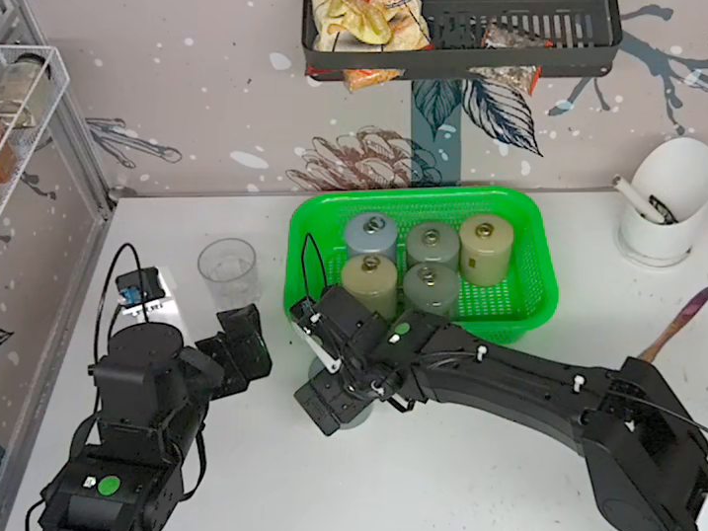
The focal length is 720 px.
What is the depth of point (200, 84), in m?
1.12
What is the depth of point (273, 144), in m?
1.22
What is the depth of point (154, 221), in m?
1.23
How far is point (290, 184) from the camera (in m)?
1.26
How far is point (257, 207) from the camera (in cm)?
125.7
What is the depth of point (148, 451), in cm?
56.0
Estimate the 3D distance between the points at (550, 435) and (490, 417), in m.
0.06
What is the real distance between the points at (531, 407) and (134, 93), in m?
0.84
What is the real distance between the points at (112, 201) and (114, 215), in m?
0.03
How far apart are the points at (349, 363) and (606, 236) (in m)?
0.57
